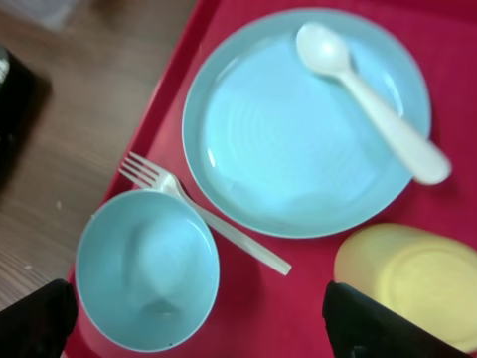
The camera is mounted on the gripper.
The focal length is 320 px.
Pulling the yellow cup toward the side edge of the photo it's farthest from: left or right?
Left
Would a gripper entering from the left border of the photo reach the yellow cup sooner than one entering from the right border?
No
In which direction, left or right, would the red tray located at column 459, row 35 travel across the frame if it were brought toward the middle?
Left
